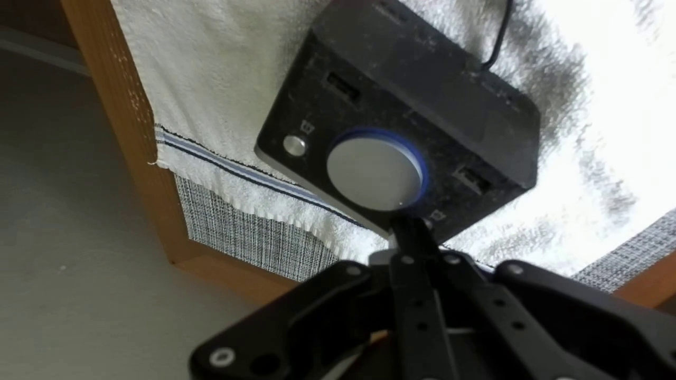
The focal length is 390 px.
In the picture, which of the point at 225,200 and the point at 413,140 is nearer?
the point at 413,140

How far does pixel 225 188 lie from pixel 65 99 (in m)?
0.925

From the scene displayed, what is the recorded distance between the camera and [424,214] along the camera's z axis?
0.530 feet

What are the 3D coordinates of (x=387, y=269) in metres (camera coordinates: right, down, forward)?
(0.015, 0.026, 0.129)

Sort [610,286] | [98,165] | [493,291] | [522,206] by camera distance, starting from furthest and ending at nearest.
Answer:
1. [98,165]
2. [610,286]
3. [522,206]
4. [493,291]

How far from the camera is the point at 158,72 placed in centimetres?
24.6

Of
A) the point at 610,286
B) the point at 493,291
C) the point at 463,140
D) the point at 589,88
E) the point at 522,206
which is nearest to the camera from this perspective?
the point at 493,291

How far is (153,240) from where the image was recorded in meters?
0.746

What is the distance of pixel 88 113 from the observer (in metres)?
0.955

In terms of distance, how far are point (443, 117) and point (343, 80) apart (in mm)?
38

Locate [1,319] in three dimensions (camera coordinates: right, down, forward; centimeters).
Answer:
(-54.6, 20.5, 62.4)

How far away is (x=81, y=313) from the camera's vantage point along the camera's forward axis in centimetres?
64.4

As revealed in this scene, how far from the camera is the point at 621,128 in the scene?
0.172 m

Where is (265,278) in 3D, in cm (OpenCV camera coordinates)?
(-7.8, 8.9, 39.9)

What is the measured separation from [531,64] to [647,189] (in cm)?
9.1

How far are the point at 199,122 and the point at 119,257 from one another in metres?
0.575

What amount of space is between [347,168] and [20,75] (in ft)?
4.050

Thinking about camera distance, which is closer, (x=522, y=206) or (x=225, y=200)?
(x=522, y=206)

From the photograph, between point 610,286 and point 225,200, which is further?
point 225,200

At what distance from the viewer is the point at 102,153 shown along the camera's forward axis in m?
0.876

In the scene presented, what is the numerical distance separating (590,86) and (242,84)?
177 mm

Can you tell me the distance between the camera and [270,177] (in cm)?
28.2

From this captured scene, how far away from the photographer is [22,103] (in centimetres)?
94.0
